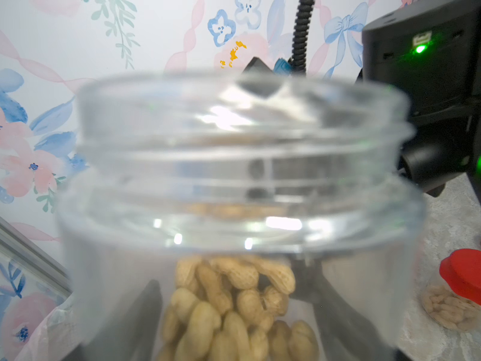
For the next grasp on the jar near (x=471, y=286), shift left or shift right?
Should be right.
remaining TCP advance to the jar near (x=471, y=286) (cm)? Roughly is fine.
The jar near (x=471, y=286) is 12 cm ahead.
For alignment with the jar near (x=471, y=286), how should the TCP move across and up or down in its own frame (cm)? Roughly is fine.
You'd move 32 cm to the right and 15 cm down.
